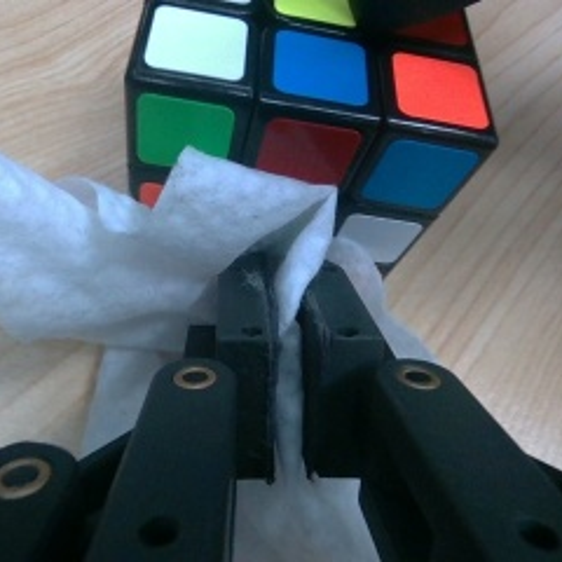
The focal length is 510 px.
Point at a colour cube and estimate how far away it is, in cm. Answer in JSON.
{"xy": [331, 101], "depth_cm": 7.5}
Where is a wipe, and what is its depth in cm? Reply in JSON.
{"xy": [90, 268], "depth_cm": 8.9}
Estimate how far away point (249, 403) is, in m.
0.068
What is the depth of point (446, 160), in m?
0.082
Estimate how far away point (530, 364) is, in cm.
12.3
